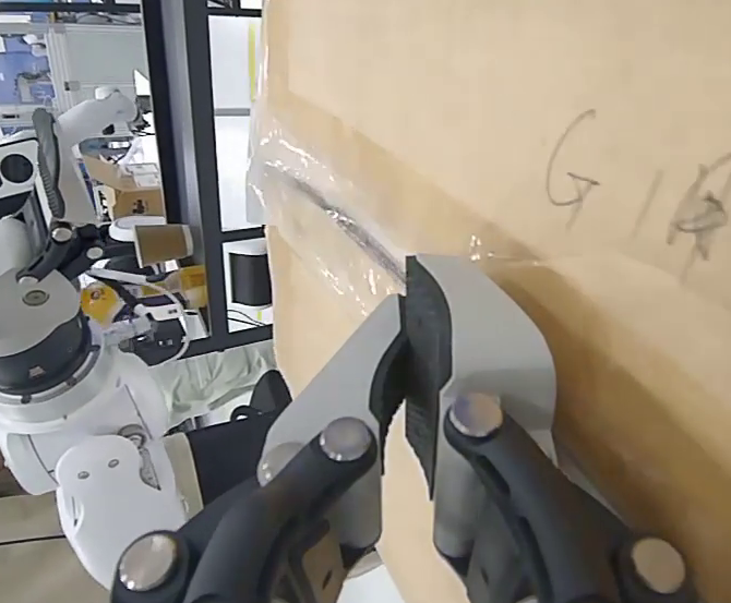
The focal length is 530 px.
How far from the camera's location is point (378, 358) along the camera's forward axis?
3.98 inches

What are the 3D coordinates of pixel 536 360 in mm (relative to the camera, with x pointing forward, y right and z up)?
(87, 28, -11)

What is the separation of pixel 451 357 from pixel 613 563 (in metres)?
0.04

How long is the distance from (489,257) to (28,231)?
0.25m

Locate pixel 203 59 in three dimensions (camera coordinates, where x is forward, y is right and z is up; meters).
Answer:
(0.569, -0.178, 0.256)

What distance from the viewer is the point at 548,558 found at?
6.7 centimetres

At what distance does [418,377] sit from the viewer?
10.2cm

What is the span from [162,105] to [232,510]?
0.85 m

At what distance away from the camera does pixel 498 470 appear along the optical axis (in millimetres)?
74

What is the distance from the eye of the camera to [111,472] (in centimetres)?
37.4

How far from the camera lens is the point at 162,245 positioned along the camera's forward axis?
2.618ft

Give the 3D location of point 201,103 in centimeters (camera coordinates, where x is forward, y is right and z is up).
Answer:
(59.0, -18.5, 21.5)

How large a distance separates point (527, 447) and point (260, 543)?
3.8cm

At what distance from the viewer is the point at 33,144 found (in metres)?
0.33

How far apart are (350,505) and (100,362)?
0.31 metres

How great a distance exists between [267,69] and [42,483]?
32.2 cm

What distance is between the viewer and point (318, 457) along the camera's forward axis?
79 mm

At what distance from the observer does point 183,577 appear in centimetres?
7.2
